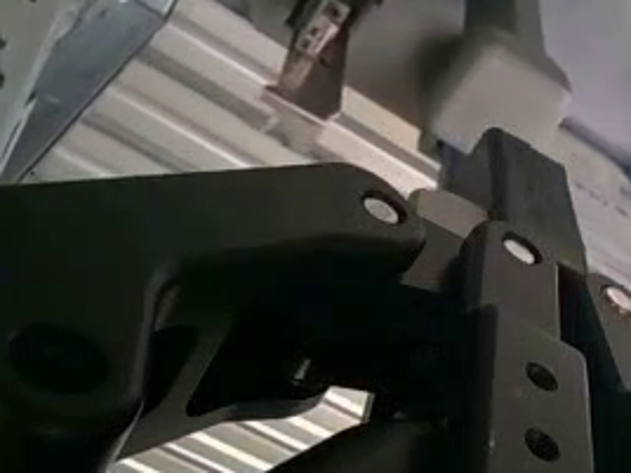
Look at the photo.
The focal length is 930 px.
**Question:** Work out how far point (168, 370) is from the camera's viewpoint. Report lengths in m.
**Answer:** About 0.096 m.

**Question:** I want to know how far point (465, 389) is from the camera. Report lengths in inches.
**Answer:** About 3.4 in.

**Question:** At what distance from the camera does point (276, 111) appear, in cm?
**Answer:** About 25.6 cm.

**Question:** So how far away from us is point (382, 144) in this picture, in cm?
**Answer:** About 39.6 cm.

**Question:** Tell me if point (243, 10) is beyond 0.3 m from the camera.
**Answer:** Yes.

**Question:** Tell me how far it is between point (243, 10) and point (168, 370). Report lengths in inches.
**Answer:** About 11.7 in.

